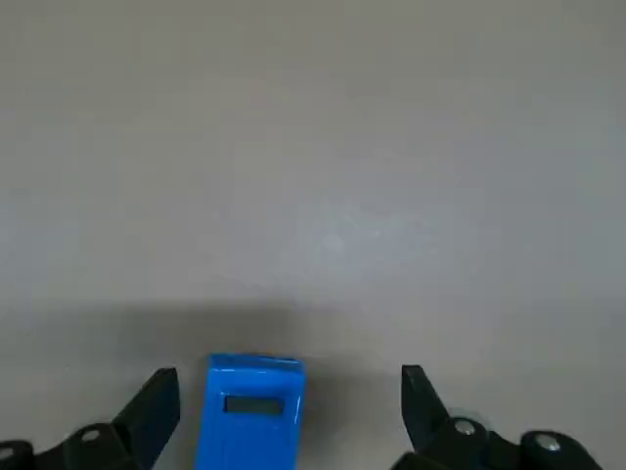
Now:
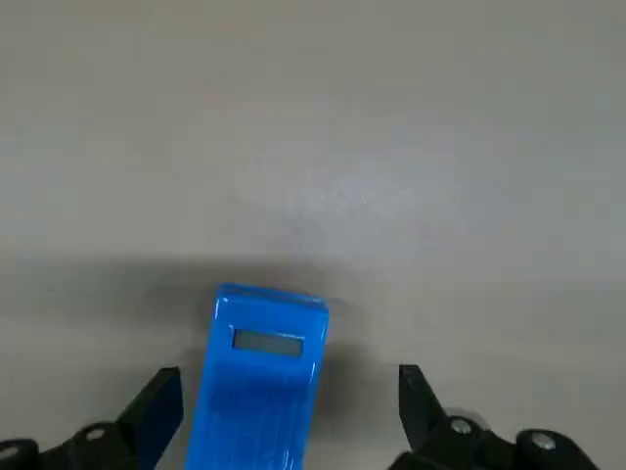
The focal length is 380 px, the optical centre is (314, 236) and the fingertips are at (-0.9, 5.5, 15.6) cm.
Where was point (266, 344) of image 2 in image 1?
[252, 405]
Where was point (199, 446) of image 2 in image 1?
out of view
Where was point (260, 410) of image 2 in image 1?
[247, 458]
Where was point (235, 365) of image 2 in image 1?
[225, 425]
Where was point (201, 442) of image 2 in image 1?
out of view
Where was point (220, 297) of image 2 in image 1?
[212, 368]
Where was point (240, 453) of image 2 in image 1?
out of view
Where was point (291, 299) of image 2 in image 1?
[273, 364]
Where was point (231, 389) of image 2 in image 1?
[222, 442]
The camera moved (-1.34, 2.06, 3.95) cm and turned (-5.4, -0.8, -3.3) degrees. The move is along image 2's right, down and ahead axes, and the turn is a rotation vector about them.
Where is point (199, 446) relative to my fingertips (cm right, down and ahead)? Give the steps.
Same point in image 1: out of view, so can't triangulate
Depth by eye ≈ 16.6 cm
Right of the camera = (x - centre x) × depth / focal length = (199 - 314) × 16.6 / 380 = -5.0 cm
Down from the camera = (y - centre y) × depth / focal length = (446 - 236) × 16.6 / 380 = 9.2 cm
Offset = (right, down, depth) - fingertips = (-5.0, 9.2, 16.6) - (-0.9, 5.5, 15.6) = (-4.1, 3.7, 1.0) cm
Would the fingertips close on that exact spot? no
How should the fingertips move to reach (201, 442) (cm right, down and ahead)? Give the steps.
Same point in image 1: out of view, so can't triangulate
Depth by eye ≈ 16.6 cm
Right of the camera = (x - centre x) × depth / focal length = (201 - 314) × 16.6 / 380 = -4.9 cm
Down from the camera = (y - centre y) × depth / focal length = (442 - 236) × 16.6 / 380 = 9.0 cm
Offset = (right, down, depth) - fingertips = (-4.9, 9.0, 16.6) - (-0.9, 5.5, 15.6) = (-4.0, 3.5, 1.0) cm
Would the fingertips close on that exact spot? no
